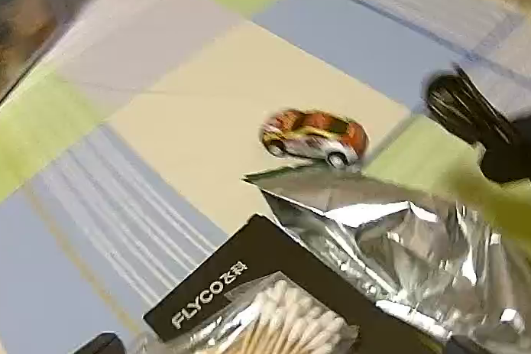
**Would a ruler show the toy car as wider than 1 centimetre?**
Yep.

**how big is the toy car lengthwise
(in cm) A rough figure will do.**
Approximately 7 centimetres.

